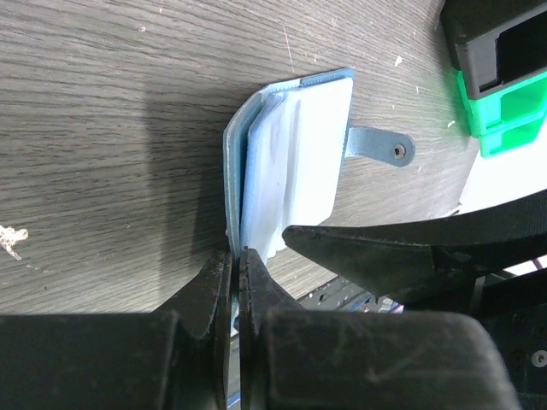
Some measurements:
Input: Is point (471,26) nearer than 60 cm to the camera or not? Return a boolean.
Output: True
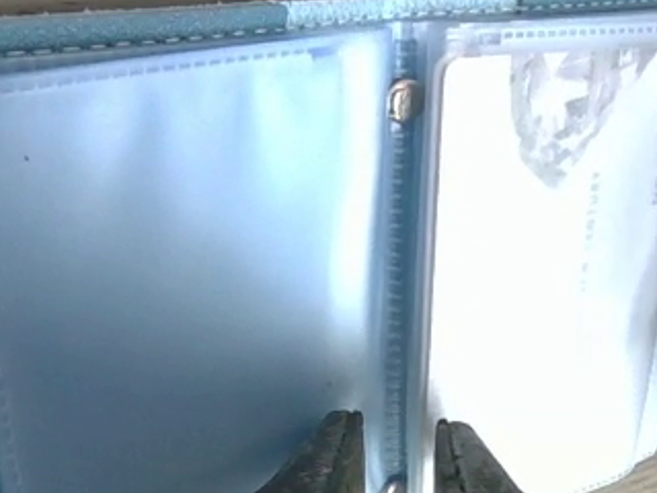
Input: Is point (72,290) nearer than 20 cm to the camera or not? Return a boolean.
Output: True
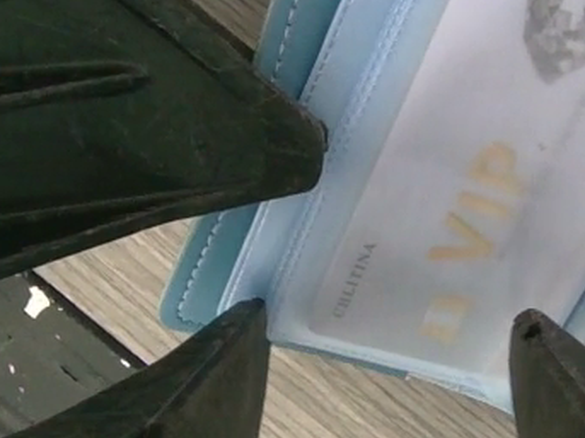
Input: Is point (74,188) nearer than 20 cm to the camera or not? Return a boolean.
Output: True
